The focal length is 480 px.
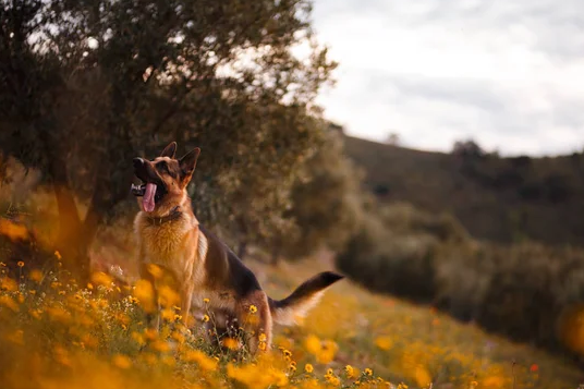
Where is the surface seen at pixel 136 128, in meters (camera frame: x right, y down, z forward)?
(-3.00, -1.28, 9.37)

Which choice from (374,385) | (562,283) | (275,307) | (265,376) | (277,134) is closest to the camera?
(265,376)

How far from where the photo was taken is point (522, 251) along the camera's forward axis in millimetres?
40181

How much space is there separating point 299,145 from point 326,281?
5460mm

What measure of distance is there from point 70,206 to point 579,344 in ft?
81.0

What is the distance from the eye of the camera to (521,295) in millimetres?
31821

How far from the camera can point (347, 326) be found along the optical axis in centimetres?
1517

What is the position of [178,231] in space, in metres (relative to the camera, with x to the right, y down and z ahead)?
(-1.50, 0.49, 6.35)

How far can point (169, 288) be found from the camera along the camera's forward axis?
6.04 metres

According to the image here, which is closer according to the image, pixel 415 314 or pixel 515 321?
pixel 415 314

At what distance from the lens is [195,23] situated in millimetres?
9017

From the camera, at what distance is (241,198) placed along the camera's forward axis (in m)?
13.2

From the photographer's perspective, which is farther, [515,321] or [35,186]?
[515,321]

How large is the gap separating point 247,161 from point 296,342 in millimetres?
4428

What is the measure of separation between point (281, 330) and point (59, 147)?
22.1 feet

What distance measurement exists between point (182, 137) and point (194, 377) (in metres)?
6.29

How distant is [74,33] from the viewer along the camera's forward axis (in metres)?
8.80

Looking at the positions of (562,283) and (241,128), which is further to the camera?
(562,283)

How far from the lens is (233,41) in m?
9.68

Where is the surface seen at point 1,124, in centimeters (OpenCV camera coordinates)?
(-516, -124, 864)

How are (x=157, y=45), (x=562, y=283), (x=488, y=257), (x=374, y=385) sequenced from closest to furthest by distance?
(x=374, y=385) < (x=157, y=45) < (x=562, y=283) < (x=488, y=257)

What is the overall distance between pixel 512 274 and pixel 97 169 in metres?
32.3

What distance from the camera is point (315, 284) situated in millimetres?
6654
